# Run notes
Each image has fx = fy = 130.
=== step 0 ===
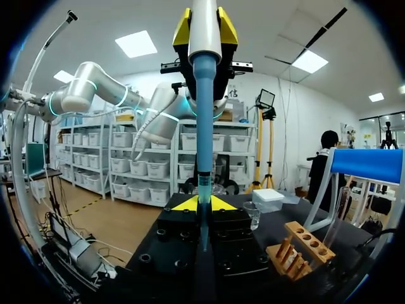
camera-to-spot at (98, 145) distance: 1.86m.
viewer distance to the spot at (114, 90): 0.42m.
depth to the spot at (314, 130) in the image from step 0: 2.32m.
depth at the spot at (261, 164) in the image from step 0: 2.29m.
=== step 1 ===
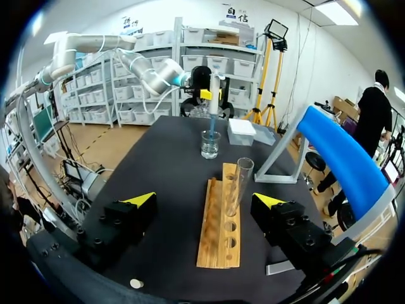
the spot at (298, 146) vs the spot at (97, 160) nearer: The spot at (97, 160).
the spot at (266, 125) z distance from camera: 1.89m.
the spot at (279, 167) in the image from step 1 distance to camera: 0.45m.
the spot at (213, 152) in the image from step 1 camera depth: 0.46m.
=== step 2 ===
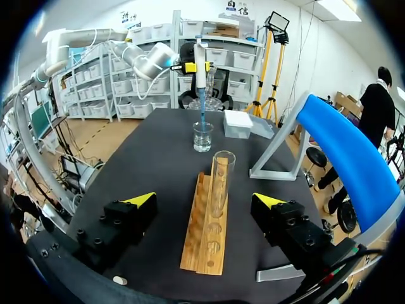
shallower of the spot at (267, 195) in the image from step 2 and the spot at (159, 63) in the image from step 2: The spot at (267, 195) in the image from step 2.
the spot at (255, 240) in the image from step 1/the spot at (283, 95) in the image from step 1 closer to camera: The spot at (255, 240) in the image from step 1.
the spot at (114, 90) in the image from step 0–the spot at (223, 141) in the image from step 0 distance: 1.69m.
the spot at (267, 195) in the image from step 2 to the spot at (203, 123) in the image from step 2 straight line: 0.28m.
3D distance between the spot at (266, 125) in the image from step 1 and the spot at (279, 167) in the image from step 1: 1.64m.
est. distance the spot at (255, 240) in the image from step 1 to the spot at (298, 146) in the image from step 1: 2.37m.
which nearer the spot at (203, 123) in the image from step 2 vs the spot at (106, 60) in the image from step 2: The spot at (203, 123) in the image from step 2.
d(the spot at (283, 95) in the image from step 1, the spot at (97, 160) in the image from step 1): 3.21m.
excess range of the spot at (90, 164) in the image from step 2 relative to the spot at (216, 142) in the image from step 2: 0.77m.
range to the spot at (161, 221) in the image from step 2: 0.25m.
